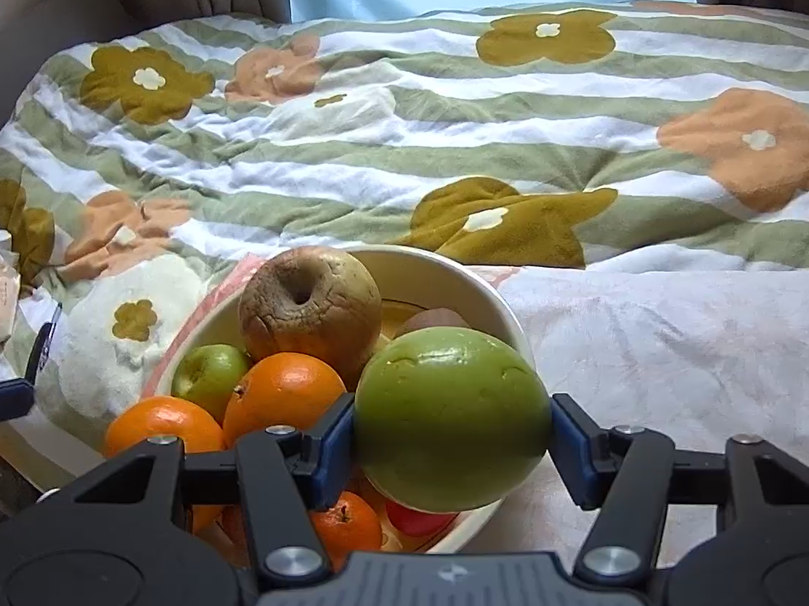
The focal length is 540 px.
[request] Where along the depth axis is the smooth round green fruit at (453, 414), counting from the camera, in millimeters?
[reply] 116 mm
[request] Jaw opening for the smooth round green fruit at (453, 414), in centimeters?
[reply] 4.6 cm
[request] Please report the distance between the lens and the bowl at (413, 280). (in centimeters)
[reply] 29.3 cm
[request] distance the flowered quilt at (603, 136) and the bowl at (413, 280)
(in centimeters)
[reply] 52.8 cm
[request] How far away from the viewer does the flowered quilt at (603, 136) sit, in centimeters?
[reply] 72.3 cm
